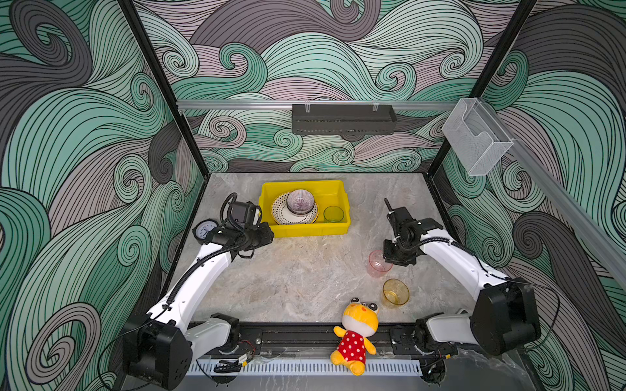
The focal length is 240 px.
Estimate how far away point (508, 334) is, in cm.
41.8
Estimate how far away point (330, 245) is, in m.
0.97
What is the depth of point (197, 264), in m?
0.49
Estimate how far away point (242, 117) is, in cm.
103.4
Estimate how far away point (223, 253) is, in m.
0.52
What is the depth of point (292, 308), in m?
0.82
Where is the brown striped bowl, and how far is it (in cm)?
(299, 201), 102.5 cm
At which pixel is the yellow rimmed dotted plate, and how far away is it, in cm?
(280, 213), 102.7 cm
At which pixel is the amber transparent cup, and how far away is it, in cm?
(395, 294), 83.5 cm
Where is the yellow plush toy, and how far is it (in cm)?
(360, 321), 71.8 cm
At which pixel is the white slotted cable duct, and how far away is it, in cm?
(399, 367), 71.0 cm
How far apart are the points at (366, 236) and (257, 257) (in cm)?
45.5
